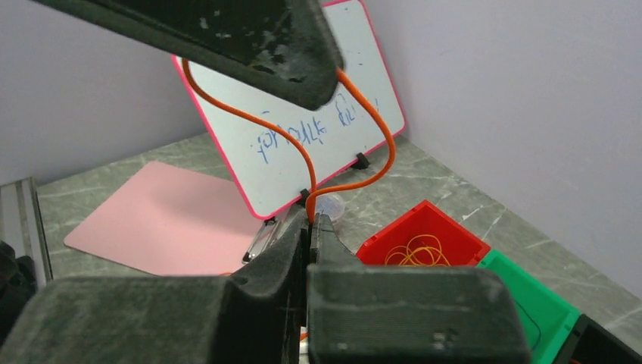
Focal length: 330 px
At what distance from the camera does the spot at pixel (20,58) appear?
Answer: It's 50.0 centimetres away.
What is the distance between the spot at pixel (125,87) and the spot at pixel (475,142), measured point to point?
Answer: That's roughly 67.9 centimetres.
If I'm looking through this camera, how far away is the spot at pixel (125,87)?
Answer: Roughly 61.0 centimetres from the viewpoint.
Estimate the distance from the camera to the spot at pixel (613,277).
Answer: Roughly 53.2 centimetres from the viewpoint.
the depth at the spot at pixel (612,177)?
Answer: Estimated at 48.4 centimetres.
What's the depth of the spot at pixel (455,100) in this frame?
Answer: 64.9 centimetres from the camera.
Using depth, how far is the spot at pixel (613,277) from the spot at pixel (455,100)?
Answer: That's roughly 40.0 centimetres.
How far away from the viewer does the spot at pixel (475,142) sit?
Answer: 64.8 centimetres, roughly.
